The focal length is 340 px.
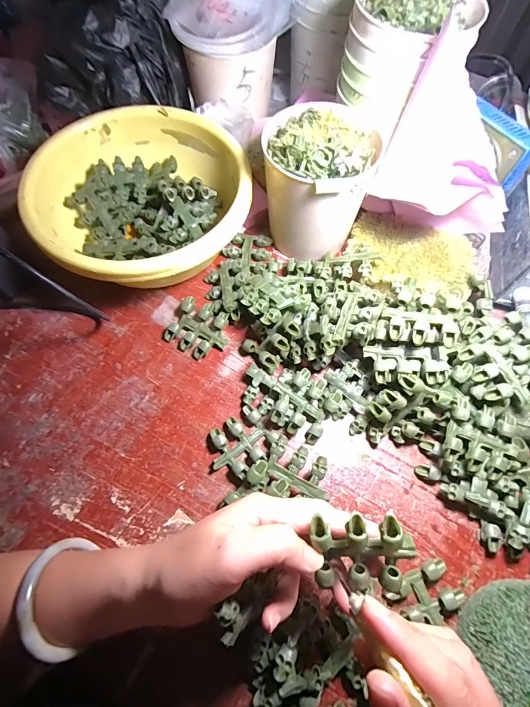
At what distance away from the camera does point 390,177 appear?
32.2 centimetres

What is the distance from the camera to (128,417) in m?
0.337

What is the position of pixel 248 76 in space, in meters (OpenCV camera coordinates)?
(-0.019, -0.326, 0.403)

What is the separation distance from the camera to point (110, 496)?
306mm

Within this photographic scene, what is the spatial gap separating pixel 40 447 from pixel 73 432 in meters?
0.031

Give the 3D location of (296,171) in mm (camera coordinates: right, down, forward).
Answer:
(28, -165, 310)

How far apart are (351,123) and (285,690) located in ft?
1.547

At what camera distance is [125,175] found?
39.2cm

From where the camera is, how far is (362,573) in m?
0.210

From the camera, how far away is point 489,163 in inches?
13.94

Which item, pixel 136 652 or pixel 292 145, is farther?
pixel 292 145

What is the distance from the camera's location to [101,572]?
21.8 centimetres

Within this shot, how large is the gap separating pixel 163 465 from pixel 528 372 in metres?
0.333

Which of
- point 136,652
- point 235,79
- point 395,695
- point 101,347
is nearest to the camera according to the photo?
point 395,695

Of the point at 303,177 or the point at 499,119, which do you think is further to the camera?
the point at 499,119

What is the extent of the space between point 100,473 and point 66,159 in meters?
0.337

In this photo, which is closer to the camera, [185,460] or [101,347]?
[185,460]

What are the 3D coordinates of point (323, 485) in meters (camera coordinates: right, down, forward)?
(0.054, 0.121, 0.312)

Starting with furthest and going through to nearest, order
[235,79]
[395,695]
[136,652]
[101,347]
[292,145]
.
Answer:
[235,79]
[101,347]
[292,145]
[136,652]
[395,695]

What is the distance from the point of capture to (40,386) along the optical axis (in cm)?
34.4

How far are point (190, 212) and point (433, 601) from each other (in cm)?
43.1

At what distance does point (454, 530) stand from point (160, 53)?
591mm

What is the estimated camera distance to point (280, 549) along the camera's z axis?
0.189m
